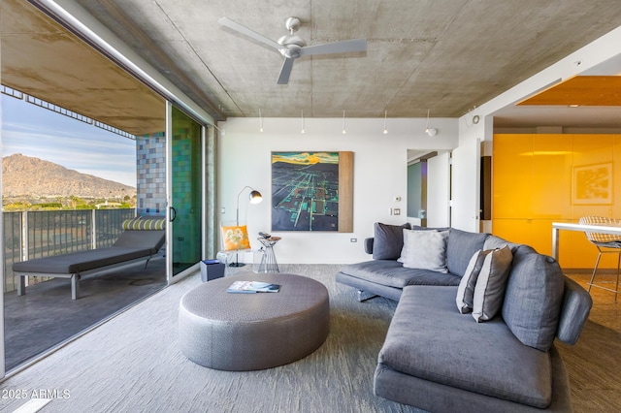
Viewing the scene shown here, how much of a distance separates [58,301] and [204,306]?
2.46 metres

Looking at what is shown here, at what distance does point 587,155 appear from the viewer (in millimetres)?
4508

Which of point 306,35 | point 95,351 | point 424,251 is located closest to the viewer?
point 95,351

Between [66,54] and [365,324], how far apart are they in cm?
458

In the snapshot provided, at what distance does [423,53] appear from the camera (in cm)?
301

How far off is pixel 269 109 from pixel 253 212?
193 cm

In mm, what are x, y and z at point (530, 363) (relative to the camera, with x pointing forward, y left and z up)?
(1344, -1073, -765)

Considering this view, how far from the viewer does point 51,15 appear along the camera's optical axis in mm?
2129

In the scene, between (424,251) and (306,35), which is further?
(424,251)

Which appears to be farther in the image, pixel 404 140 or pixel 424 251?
pixel 404 140

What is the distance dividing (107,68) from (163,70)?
3.40 ft

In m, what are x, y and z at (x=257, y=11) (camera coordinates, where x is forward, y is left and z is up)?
(2.34, 0.45, 1.67)

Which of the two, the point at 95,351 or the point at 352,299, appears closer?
the point at 95,351

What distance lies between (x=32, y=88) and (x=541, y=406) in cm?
615

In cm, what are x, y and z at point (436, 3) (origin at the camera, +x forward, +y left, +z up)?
(224, -102, 166)

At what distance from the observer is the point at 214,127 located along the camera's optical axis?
17.0 feet

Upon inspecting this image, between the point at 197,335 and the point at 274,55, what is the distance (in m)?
2.86

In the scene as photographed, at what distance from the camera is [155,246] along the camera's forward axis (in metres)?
4.80

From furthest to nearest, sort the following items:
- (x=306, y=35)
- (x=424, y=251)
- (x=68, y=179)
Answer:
(x=68, y=179) → (x=424, y=251) → (x=306, y=35)

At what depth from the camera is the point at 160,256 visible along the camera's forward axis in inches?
220

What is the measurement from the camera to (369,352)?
2162 millimetres

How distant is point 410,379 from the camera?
4.57 feet

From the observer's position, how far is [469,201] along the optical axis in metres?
4.61
